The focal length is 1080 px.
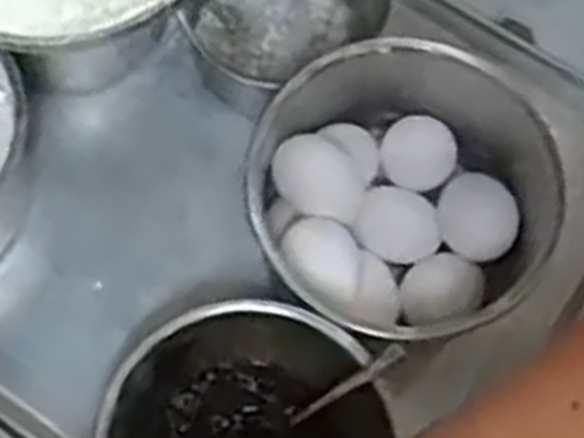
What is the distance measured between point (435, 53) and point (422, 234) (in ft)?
0.345

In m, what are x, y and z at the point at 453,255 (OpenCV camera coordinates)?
(0.088, 0.020, 0.603)

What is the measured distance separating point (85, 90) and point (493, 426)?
0.356 m

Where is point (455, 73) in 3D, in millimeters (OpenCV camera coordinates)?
(87, -79, 586)

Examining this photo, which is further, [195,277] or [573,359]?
[195,277]

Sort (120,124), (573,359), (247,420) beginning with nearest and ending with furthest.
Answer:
(573,359) → (247,420) → (120,124)

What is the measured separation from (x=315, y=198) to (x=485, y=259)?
10.1 cm

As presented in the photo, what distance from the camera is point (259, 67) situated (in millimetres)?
681

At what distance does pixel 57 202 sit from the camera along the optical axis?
63.4 cm

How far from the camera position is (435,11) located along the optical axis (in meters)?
0.684

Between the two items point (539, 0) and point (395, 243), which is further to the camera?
point (539, 0)

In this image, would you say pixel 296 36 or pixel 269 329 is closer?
pixel 269 329

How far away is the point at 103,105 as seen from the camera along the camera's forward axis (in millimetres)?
667

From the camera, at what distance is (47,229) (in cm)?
62.8

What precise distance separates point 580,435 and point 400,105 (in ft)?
0.904

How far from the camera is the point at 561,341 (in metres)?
0.412

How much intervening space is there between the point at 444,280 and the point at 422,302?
17 millimetres

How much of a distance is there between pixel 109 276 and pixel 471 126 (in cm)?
22.6

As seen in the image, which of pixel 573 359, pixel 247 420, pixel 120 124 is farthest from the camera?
pixel 120 124

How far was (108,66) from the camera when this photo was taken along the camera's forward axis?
647 mm

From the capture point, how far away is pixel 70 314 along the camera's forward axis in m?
0.620

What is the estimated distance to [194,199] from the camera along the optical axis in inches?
25.66

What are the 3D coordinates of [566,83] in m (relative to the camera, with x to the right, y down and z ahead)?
(0.169, -0.084, 0.680)
